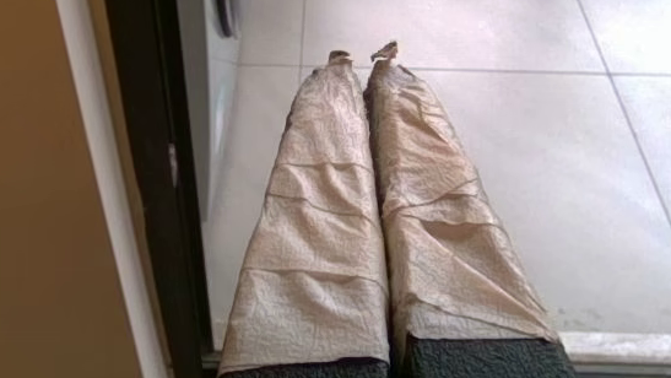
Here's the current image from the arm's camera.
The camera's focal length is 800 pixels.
Ranking point (103, 69) and point (6, 329) by distance from the camera, which comes out farther? point (6, 329)
How far is point (214, 279) from me, looking through this camera, in centimetres? Digits only. 122.1
How far is point (97, 27) from point (545, 46), in centimetres? Digits only. 123.4
Who is nearer to the camera, point (97, 27) or point (330, 5)? point (97, 27)
Tell me the distance between the camera and point (545, 46). Measure in centimetres. Digits only. 163.0
Say whether point (153, 205) is located less than 30 cm from the camera that shot this. No.
